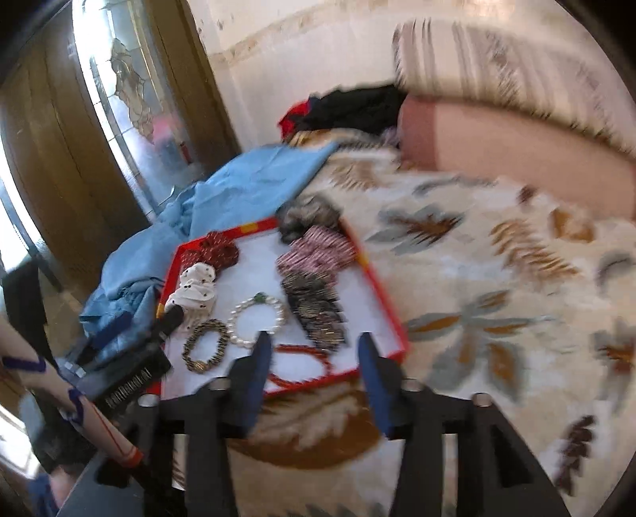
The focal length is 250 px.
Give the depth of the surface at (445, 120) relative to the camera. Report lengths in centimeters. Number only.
42.9
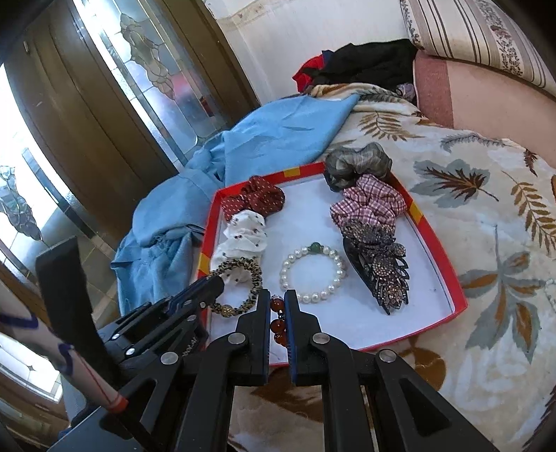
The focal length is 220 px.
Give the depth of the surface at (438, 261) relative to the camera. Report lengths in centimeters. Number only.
17.6
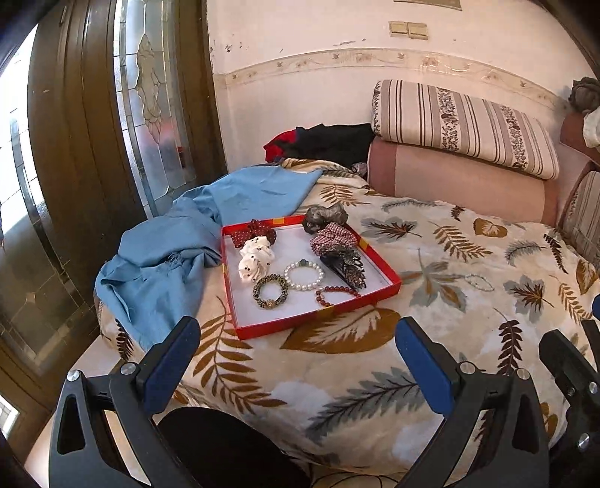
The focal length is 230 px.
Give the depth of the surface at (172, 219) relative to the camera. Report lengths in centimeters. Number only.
54.0
